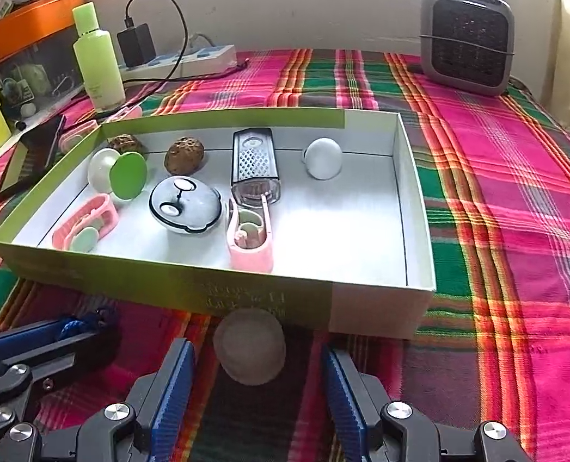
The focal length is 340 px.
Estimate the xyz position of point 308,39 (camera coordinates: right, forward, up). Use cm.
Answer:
(5.1, 54.7, 35.5)

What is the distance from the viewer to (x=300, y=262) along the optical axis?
0.543 ft

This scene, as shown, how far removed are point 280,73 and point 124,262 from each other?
350mm

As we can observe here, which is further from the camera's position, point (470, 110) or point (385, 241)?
point (470, 110)

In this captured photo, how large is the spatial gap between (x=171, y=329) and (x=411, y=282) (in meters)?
0.112

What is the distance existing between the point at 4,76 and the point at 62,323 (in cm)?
63.7

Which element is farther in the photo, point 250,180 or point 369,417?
point 250,180

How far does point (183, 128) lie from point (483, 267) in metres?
0.224

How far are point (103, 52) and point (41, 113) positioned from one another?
259 millimetres

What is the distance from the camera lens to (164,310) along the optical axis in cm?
15.0

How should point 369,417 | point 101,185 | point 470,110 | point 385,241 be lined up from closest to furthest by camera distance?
point 369,417
point 385,241
point 101,185
point 470,110

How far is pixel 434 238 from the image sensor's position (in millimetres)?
173

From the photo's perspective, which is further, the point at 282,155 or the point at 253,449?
the point at 282,155

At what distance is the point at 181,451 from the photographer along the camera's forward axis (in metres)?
0.102

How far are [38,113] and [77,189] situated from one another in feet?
1.404

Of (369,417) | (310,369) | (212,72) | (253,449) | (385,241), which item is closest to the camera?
(369,417)

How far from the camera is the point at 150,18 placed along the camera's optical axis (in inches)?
21.11

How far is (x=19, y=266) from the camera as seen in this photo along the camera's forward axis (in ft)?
0.514

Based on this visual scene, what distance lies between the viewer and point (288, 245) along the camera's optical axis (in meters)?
0.174

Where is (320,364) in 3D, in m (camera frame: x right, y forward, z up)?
(0.015, 0.127, -0.054)

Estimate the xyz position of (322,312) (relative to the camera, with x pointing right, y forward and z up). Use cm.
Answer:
(1.5, 12.4, -3.1)

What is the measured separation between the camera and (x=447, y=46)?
318 millimetres

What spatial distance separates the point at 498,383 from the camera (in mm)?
110
